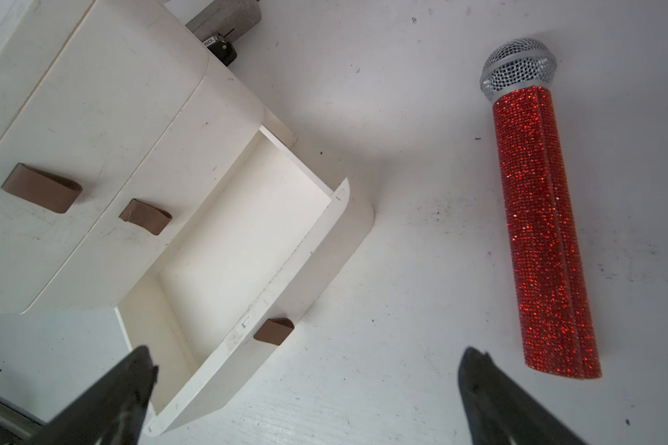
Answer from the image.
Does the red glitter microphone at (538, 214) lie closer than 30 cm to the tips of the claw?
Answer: Yes.
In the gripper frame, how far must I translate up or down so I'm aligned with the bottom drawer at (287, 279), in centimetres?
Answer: 7.6 cm down.
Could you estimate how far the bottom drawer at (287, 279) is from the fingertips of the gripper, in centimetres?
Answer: approx 14.5 cm
